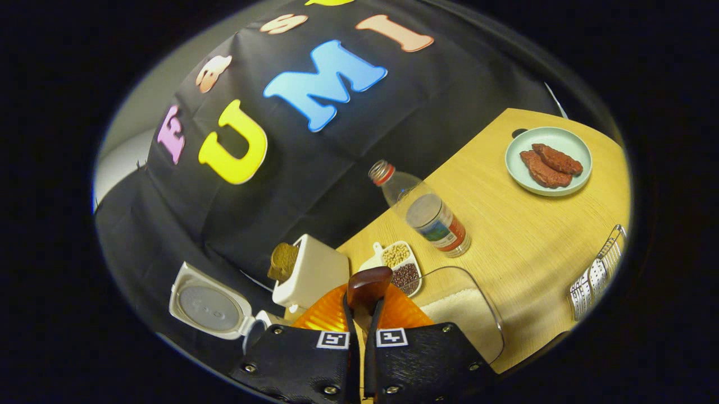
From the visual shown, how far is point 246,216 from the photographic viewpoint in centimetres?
66.9

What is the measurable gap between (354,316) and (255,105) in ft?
2.403

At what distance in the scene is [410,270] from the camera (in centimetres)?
34.2

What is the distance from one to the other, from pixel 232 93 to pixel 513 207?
3.164 feet

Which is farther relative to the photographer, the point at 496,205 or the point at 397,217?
the point at 397,217

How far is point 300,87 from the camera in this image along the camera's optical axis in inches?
18.02

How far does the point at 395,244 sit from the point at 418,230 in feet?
0.612

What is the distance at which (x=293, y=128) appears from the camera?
20.85 inches

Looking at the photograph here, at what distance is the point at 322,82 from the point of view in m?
0.450

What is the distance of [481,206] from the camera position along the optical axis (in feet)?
1.021

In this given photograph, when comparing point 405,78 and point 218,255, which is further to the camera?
point 218,255

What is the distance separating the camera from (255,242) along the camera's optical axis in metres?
0.714

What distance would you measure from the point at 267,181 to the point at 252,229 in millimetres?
274

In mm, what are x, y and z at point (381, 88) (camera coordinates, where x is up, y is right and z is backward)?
(423, 65, -456)

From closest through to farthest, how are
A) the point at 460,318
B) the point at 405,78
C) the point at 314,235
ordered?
the point at 460,318 → the point at 405,78 → the point at 314,235

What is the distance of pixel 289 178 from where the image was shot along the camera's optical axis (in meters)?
0.613

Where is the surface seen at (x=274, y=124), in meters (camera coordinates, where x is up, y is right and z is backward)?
(0.320, -0.299, -0.519)

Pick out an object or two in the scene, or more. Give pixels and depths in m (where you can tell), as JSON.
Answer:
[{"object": "open cooker", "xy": [211, 309]}, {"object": "wire holder", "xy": [597, 274]}, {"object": "clear bottle", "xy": [428, 216]}, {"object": "wooden spoon", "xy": [368, 284], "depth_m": 0.093}]
